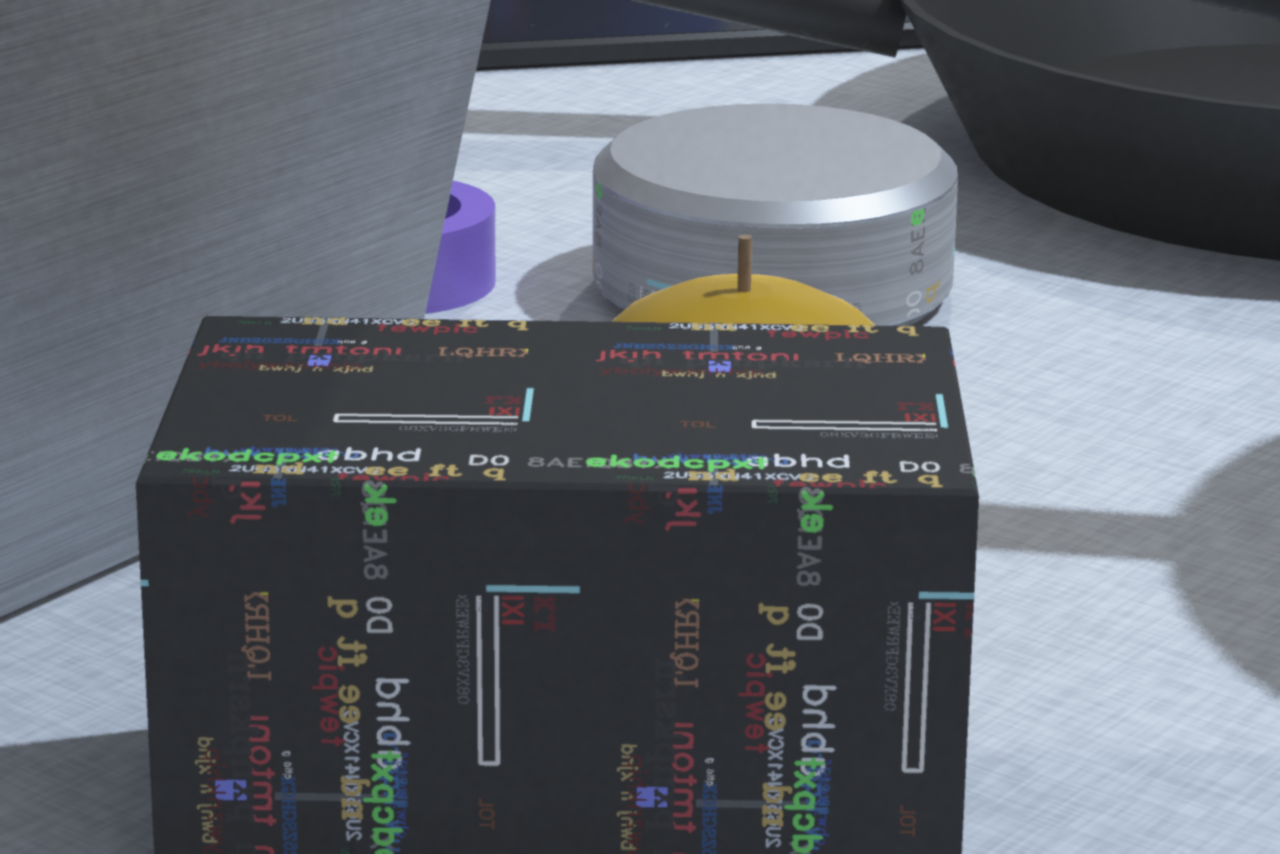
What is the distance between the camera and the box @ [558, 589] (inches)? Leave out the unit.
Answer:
20.2
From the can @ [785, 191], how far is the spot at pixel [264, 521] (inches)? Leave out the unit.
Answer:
11.2
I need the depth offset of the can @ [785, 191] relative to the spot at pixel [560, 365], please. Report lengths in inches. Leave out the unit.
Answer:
8.6
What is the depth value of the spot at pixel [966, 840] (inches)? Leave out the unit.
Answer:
22.2
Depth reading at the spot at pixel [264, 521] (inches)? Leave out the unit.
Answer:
20.1
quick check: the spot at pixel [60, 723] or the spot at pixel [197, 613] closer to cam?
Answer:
spot at pixel [197, 613]
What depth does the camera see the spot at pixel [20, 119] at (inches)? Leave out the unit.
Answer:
22.7
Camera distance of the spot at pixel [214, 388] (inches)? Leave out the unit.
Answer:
21.4
